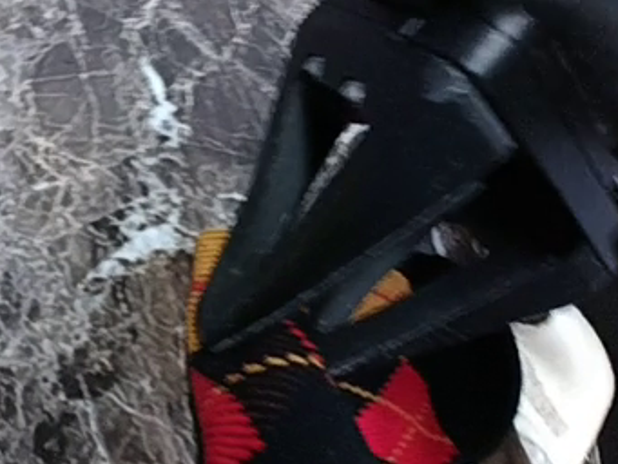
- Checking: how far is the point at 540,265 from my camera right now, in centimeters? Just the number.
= 12.2
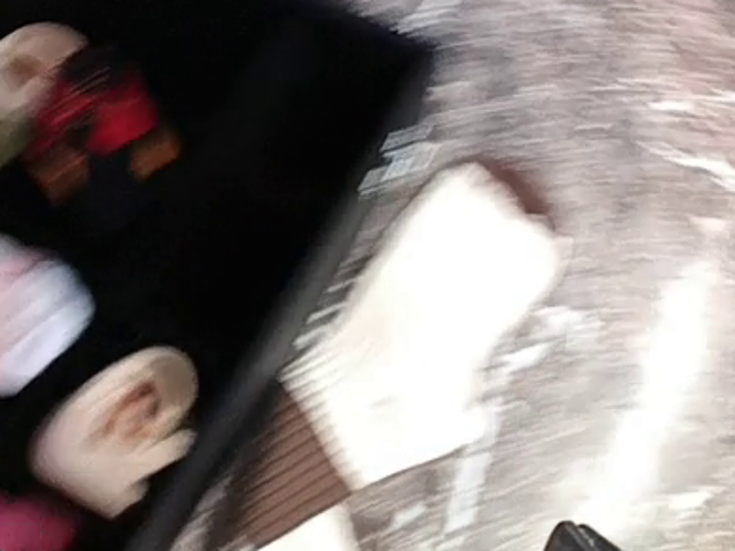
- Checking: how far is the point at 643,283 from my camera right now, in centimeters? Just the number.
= 33.8
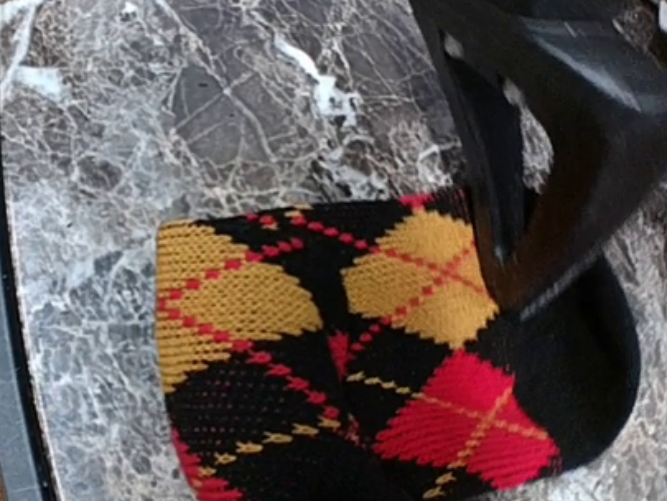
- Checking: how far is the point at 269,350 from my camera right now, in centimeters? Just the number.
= 9.4
